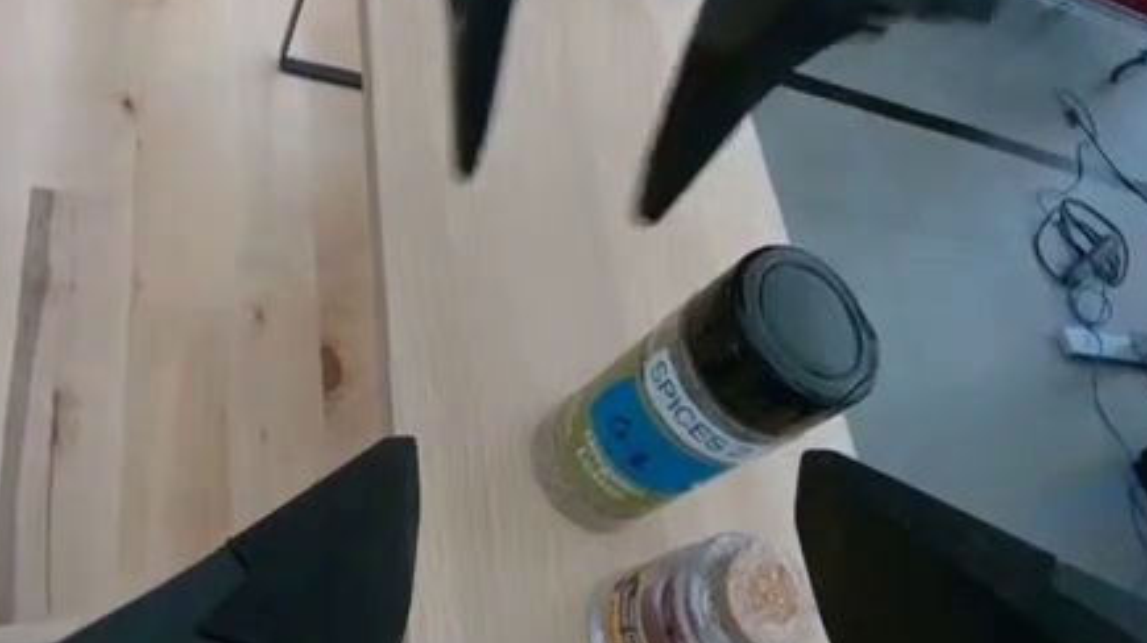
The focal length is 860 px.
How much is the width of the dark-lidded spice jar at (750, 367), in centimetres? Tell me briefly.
The dark-lidded spice jar at (750, 367) is approximately 4.0cm in width.
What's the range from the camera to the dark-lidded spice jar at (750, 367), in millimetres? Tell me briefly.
The dark-lidded spice jar at (750, 367) sits 195mm from the camera.
